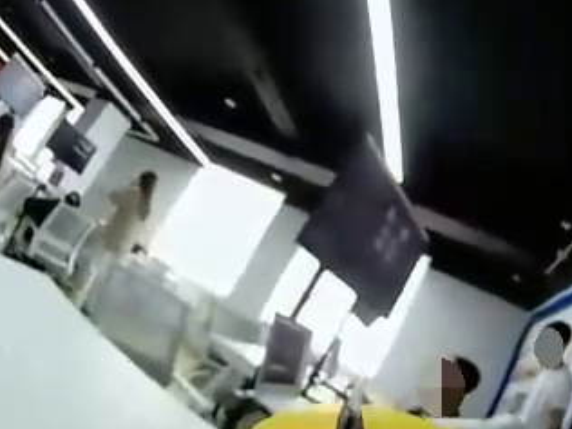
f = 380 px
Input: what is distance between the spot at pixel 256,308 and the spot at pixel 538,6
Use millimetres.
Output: It comes to 4739 millimetres.
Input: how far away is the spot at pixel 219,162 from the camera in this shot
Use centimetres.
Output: Looks like 599.7 centimetres.
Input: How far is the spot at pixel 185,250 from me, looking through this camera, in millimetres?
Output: It's roughly 5633 millimetres from the lens.
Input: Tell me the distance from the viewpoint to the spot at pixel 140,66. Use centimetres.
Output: I'd estimate 412.0 centimetres.
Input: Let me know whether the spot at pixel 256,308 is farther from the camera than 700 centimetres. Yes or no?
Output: No.
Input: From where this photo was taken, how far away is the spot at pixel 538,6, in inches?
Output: Estimated at 56.1 inches.
